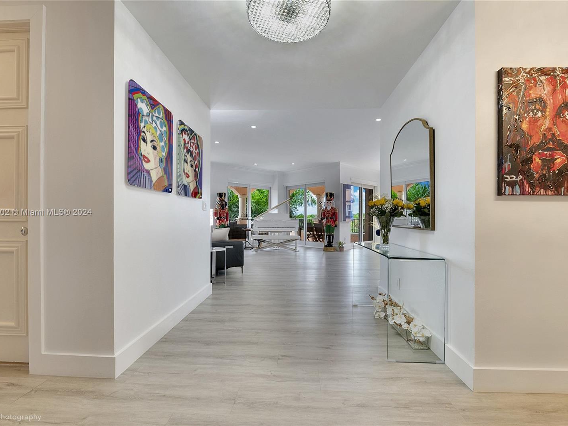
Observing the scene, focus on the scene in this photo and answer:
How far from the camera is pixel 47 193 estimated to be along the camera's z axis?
78.1 inches

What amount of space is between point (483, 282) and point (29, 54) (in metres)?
3.26

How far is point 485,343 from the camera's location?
1.85 metres

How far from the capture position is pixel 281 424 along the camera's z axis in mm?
1527

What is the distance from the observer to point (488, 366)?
6.06 feet

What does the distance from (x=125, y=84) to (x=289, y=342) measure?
2.28 meters

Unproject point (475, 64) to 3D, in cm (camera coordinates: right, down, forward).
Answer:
(116, -90, 186)

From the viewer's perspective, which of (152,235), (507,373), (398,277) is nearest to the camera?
(507,373)

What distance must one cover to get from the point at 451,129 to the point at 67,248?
2.69m

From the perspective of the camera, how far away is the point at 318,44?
2502mm

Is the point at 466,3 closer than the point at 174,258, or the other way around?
the point at 466,3

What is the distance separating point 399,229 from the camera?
331 cm

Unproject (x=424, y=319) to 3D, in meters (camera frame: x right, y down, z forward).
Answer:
(1.17, 0.88, 2.55)

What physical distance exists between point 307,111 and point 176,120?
105 inches

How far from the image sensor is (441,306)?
2.26 meters

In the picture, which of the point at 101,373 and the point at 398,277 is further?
the point at 398,277

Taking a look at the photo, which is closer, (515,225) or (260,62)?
(515,225)

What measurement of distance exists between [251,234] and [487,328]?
29.6ft

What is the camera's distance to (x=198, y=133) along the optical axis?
3598 mm

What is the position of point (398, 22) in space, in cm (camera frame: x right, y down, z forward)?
(83, -138, 223)

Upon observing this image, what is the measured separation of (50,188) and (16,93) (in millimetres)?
741

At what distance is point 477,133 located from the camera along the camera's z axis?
186 cm

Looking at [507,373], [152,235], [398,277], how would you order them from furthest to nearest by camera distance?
[398,277], [152,235], [507,373]
